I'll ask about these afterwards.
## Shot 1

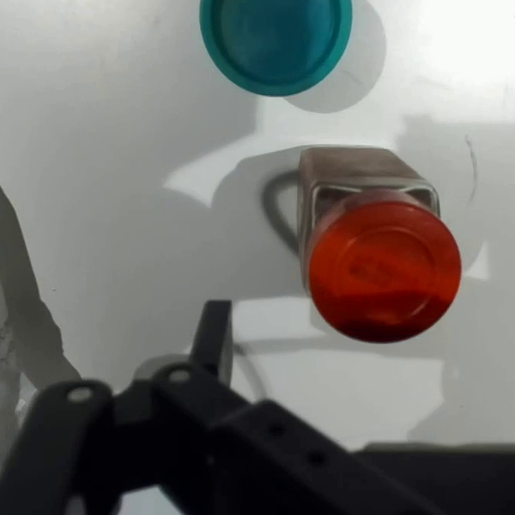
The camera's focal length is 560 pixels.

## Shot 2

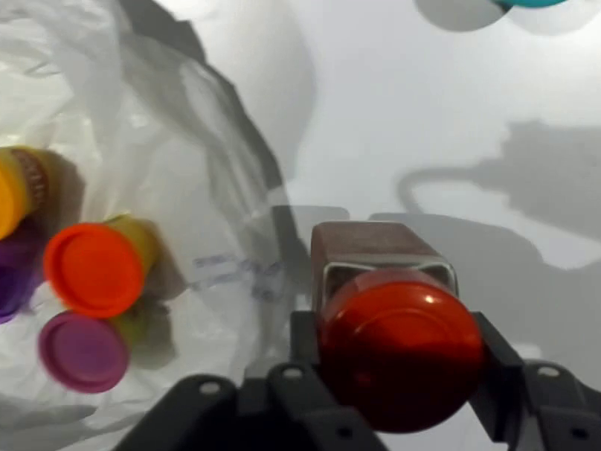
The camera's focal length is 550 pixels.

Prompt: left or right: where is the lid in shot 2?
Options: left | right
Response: left

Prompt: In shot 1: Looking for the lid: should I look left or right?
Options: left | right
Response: right

